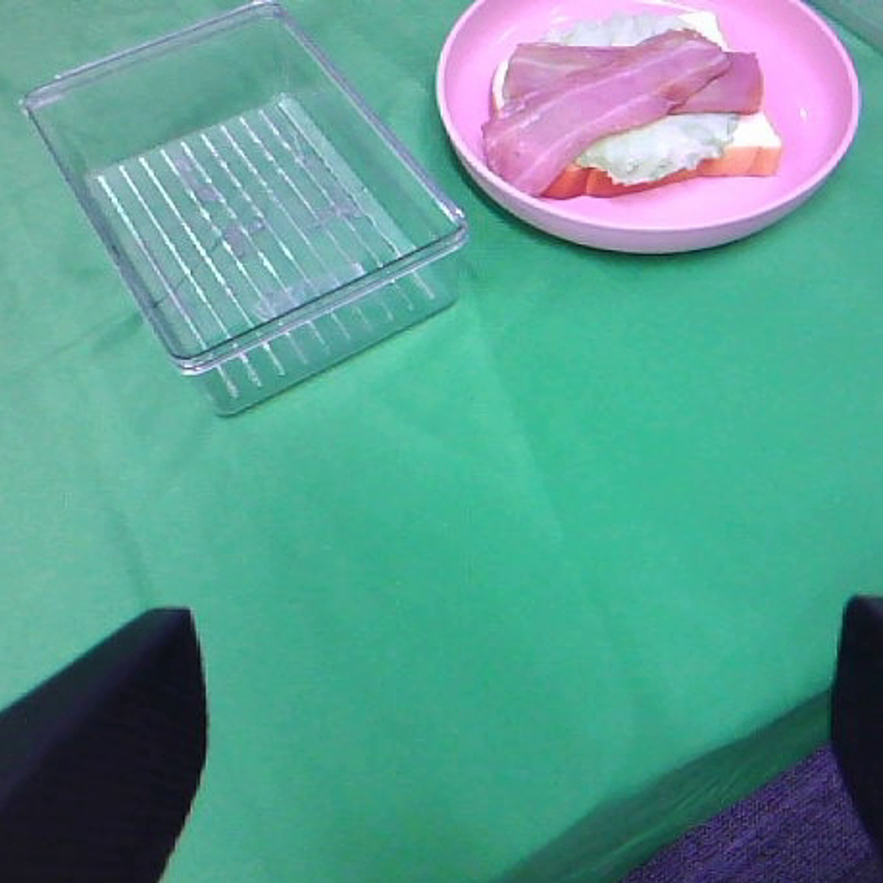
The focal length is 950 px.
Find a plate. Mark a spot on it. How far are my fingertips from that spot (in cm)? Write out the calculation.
Where the fingertips would meet: pixel (515, 668), depth: about 12.1 cm
Plate: pixel (812, 97), depth: about 49.5 cm
Ahead = object depth - fingertip depth = 49.5 - 12.1 = 37.4 cm
Right of the fingertips: about 15.4 cm
Down from the fingertips: about -19.9 cm
Straight-line distance = sqrt(ahead^2 + right^2 + down^2) = sqrt(37.4^2 + 15.4^2 + (-19.9)^2) = 45.1 cm
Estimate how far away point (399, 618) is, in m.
0.36
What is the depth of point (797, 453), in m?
0.40
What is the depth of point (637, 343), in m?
0.43
